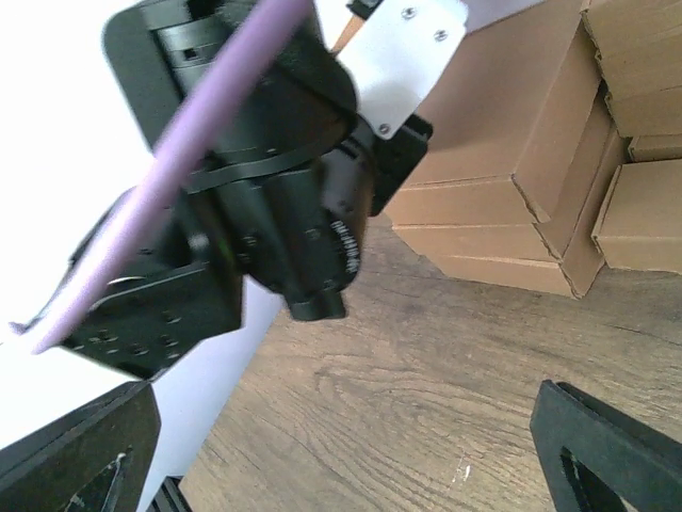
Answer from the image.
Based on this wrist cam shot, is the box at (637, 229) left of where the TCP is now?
no
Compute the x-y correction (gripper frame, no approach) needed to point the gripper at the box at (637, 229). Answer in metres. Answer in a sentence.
The gripper should go 0.269 m right and 0.067 m down.
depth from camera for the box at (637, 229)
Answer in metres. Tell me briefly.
Somewhere near 0.378 m.
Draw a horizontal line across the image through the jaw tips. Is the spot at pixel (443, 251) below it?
No.
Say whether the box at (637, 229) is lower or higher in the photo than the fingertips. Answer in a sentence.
In the photo, the box at (637, 229) appears higher than the fingertips.
